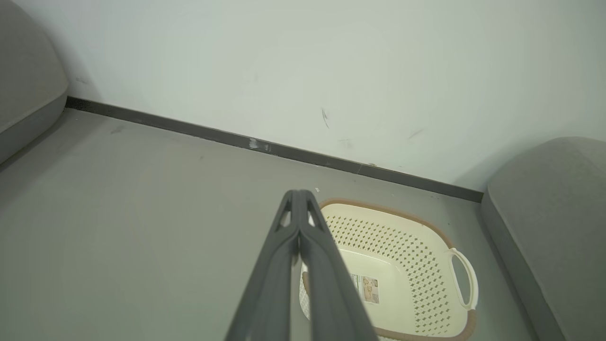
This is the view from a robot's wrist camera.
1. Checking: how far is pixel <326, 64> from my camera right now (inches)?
In this image, the depth of pixel <326, 64> is roughly 21.8 in.
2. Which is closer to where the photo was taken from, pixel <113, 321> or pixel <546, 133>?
For pixel <113, 321> versus pixel <546, 133>, closer to the camera is pixel <113, 321>.
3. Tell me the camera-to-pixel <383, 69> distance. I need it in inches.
The distance from the camera to pixel <383, 69> is 21.4 in.
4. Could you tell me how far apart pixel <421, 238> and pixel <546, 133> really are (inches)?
The direct distance between pixel <421, 238> and pixel <546, 133> works out to 18.2 in.
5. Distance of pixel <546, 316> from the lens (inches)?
Relative to the camera, pixel <546, 316> sits at a depth of 17.2 in.
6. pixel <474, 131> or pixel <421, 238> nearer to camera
The nearer to the camera, of pixel <474, 131> and pixel <421, 238>, is pixel <421, 238>.
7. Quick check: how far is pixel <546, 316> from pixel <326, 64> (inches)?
The straight-line distance between pixel <546, 316> and pixel <326, 64> is 28.0 in.
